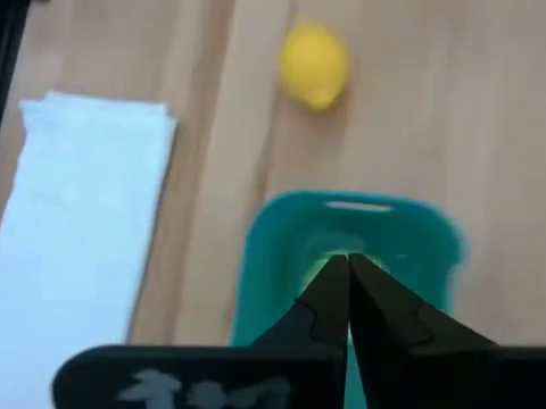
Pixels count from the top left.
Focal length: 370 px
The vector from the tub at <341, 227> to the spot at pixel <328, 68> has a length of 9cm.
The tub at <341, 227> has a depth from the camera of 22cm.
A straight line from the spot at pixel <54, 330> to the spot at pixel <234, 131> would be 19cm long.
The Euclidean distance from the spot at pixel <46, 247> to the spot at pixel <479, 16> measures 33cm.
